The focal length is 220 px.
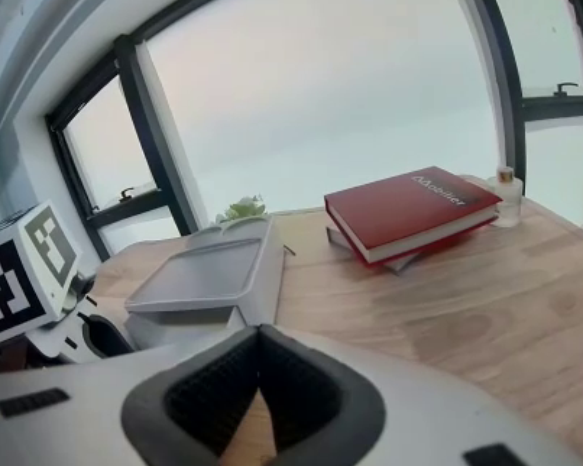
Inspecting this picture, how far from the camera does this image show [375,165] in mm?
904

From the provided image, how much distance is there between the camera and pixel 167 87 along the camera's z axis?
825mm

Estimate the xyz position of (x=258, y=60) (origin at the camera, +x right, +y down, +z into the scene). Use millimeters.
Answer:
(-121, -723, 754)

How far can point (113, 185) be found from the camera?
1.090m

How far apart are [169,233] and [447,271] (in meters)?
1.260

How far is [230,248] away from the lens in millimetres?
343

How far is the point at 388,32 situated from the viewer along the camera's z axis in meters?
0.652

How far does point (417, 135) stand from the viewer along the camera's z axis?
32.33 inches

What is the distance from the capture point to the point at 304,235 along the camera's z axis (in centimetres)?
50.6

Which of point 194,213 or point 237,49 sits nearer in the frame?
point 237,49

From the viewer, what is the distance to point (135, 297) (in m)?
0.265

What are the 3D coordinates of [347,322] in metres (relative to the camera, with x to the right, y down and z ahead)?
(0.070, 0.108, 0.257)

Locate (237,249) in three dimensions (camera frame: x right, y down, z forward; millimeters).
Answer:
(-83, 27, 333)

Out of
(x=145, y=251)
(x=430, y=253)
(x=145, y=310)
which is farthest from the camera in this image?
(x=145, y=251)

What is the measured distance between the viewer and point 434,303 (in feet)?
0.781

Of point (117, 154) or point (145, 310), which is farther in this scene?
point (117, 154)

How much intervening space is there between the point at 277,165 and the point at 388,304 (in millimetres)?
816

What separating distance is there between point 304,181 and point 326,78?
44.6 cm

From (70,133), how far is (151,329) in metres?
1.631

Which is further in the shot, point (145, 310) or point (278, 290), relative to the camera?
point (278, 290)

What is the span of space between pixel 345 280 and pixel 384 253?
0.260 ft

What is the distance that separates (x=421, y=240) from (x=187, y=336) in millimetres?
340

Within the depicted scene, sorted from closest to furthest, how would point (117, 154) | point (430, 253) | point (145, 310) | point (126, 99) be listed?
point (145, 310) < point (430, 253) < point (126, 99) < point (117, 154)
